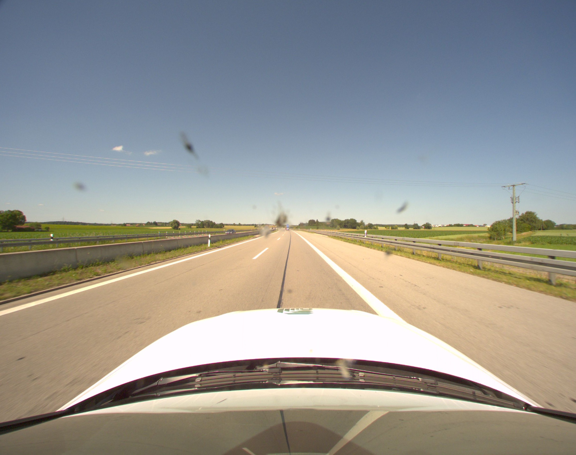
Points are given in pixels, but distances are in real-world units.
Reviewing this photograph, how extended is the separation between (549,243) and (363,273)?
6607 cm

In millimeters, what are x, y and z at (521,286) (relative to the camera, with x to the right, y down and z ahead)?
(5549, 1425, 5205)

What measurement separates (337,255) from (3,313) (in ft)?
36.3

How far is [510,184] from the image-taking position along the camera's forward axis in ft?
154

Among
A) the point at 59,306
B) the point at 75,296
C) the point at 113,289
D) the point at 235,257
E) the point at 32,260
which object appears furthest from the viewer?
the point at 235,257

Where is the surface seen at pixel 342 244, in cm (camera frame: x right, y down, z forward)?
(444, 158, 1897)

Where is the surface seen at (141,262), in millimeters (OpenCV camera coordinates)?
(-6822, 1635, 9750)

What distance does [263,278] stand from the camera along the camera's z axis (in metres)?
6.48

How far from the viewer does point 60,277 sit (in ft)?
22.0

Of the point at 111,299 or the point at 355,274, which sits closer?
the point at 111,299

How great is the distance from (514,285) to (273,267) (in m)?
6.97

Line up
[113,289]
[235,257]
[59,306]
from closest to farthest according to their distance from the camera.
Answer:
[59,306], [113,289], [235,257]

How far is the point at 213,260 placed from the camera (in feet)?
34.8

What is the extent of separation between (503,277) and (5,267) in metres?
13.9

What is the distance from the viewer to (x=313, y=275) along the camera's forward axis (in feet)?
22.5

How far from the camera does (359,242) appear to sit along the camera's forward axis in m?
21.4

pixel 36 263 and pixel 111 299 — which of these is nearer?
pixel 111 299

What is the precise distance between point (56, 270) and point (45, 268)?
0.93 feet

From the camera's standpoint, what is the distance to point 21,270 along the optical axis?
6.40m

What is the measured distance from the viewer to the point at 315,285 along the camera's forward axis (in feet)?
18.4

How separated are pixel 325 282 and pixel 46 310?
6020 millimetres

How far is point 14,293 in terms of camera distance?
17.2ft

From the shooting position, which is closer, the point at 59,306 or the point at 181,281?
the point at 59,306
